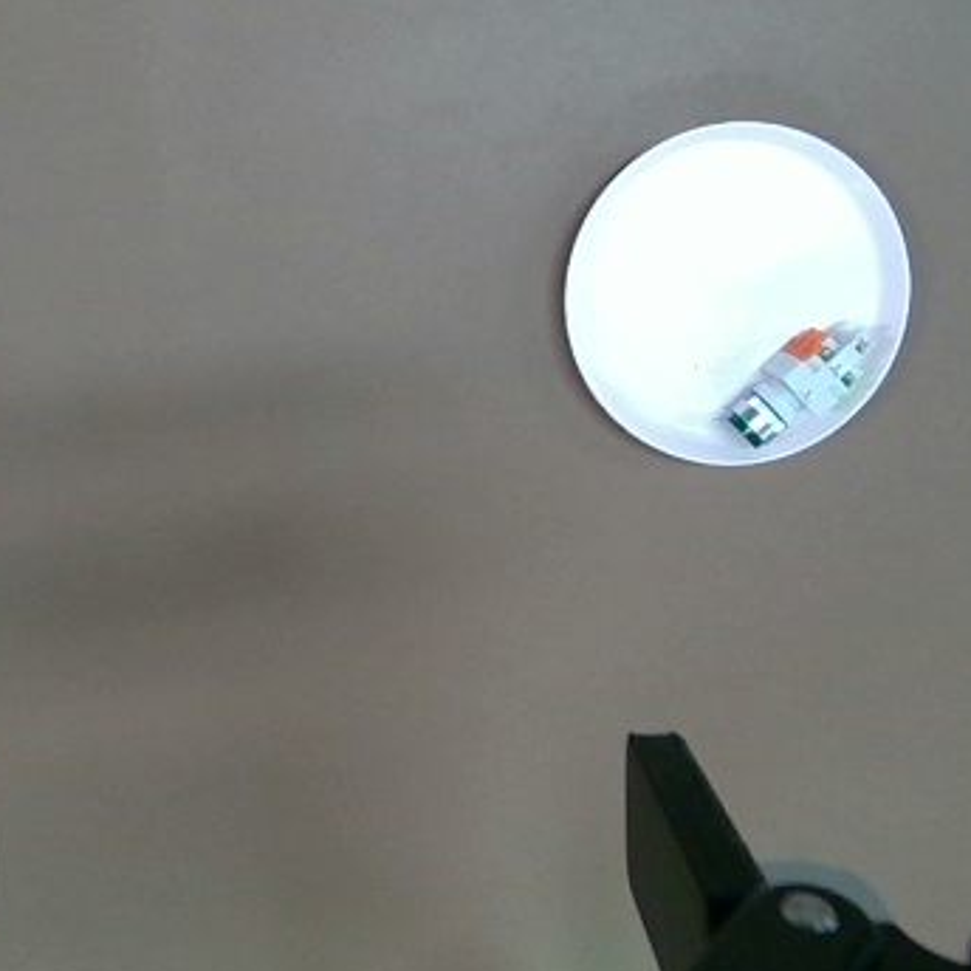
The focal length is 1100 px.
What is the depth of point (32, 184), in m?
0.599
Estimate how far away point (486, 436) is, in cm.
61.5
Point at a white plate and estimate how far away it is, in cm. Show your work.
Pixel: (743, 235)
Endpoints: (615, 417), (862, 170)
Size in pixels = √((862 - 615)² + (417 - 170)²) = 349 px
Actual size ≈ 18.5 cm
Depth = focal length · actual size / size in pixels = 1100 · 18.5 / 349 = 58.3 cm
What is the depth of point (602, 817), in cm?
64.9
